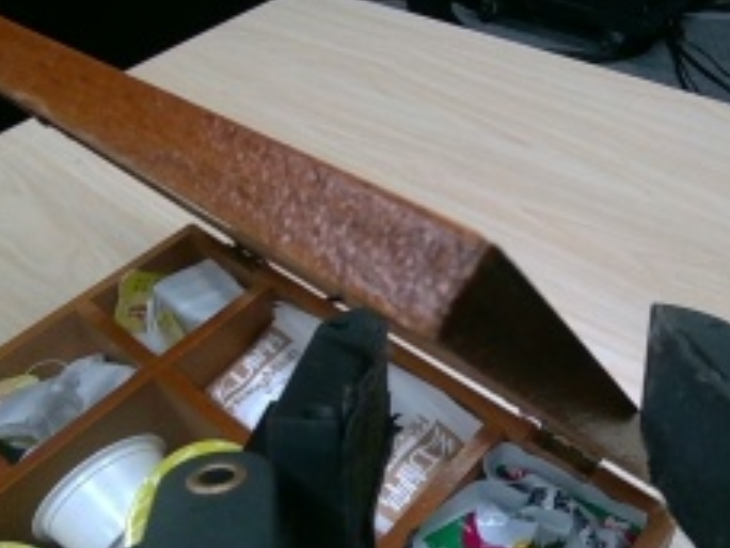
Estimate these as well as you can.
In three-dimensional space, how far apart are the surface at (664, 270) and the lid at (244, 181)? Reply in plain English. 31.0 cm or so.
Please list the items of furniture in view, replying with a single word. Table
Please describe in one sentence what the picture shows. The picture shows dark gripper fingers over an open, brown wooden box whose compartments hold small packets and a white plastic cup, on a pale wood-grain surface.
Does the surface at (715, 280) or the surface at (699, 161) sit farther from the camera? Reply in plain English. The surface at (699, 161) sits farther back.
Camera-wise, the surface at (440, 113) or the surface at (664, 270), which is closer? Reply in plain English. It looks like the surface at (664, 270) is nearer.
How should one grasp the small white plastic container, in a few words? Gently, without crushing its sides.
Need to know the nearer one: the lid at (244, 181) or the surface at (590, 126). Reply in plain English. The lid at (244, 181).
